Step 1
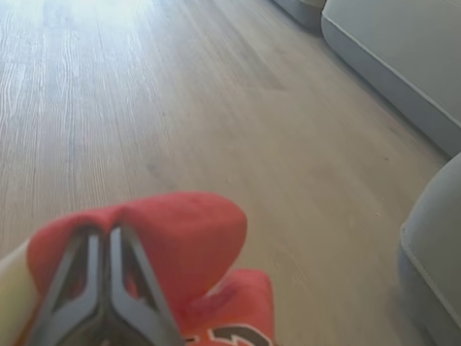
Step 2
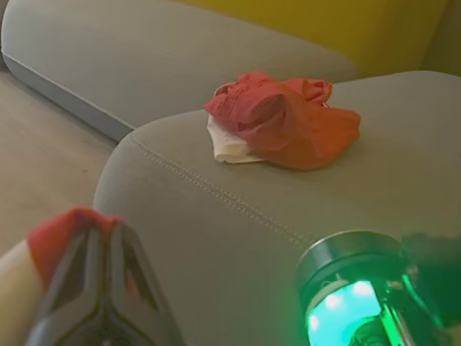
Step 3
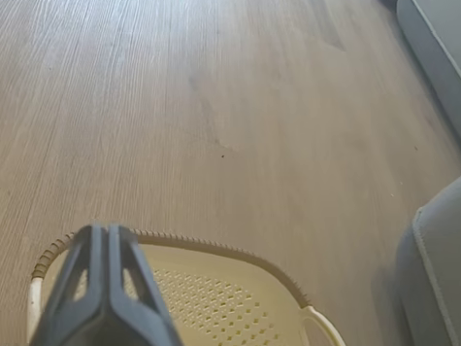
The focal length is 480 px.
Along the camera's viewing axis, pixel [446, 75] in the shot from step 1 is four feet out.
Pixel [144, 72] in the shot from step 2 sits four feet from the camera.
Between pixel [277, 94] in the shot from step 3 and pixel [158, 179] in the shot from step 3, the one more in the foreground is pixel [158, 179] in the shot from step 3.
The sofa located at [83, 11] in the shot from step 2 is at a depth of five feet.
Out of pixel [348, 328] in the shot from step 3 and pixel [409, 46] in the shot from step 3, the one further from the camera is pixel [409, 46] in the shot from step 3.
